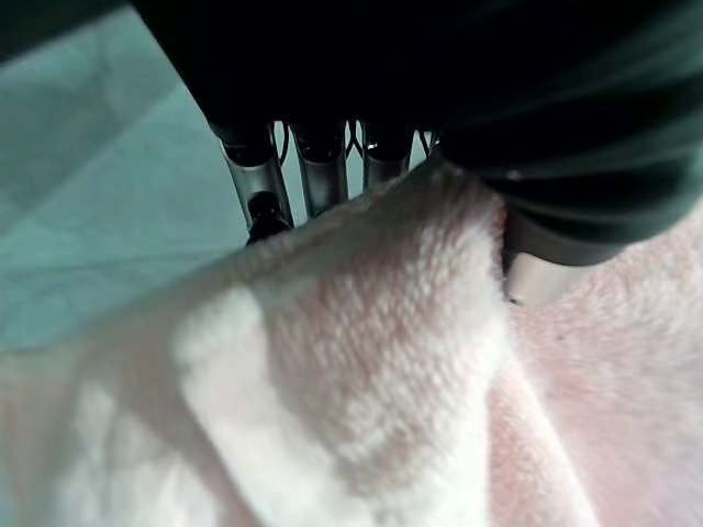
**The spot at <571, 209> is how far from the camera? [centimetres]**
7.8 centimetres

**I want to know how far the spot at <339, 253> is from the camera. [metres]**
0.126 metres

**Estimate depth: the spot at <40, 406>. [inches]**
9.8 inches

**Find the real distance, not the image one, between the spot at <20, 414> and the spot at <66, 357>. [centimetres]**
6.7 centimetres

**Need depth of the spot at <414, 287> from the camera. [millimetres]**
123 millimetres

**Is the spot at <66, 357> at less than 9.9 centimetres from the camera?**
no

